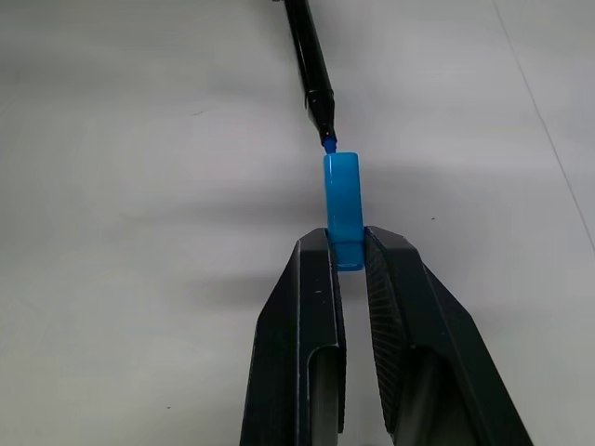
(1) What is the depth value of the cap at (340, 207)?
A. 6.1 centimetres B. 10.0 centimetres
Solution: B.
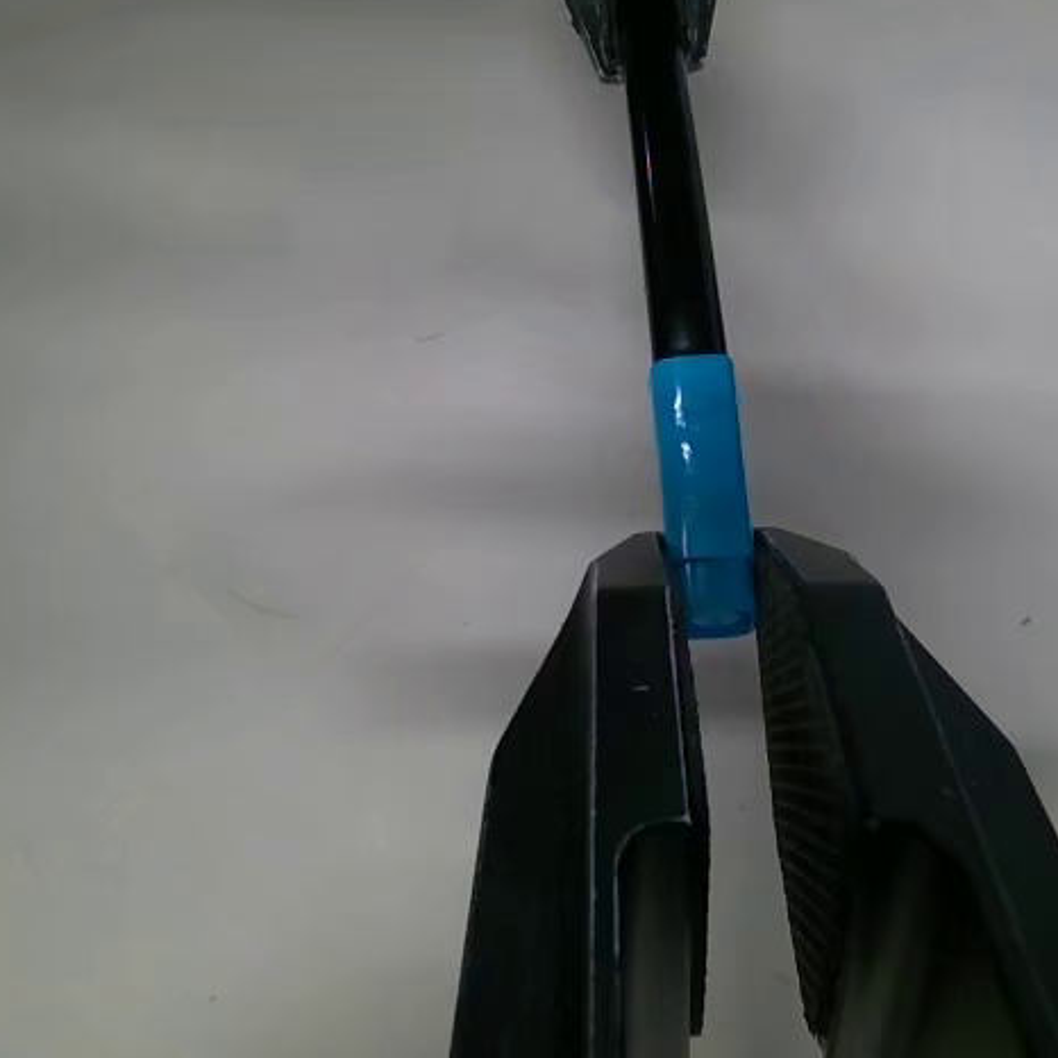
(2) What is the depth value of the shaft at (664, 196)?
A. 11.0 centimetres B. 1.8 centimetres C. 6.0 centimetres D. 3.3 centimetres
Solution: A.
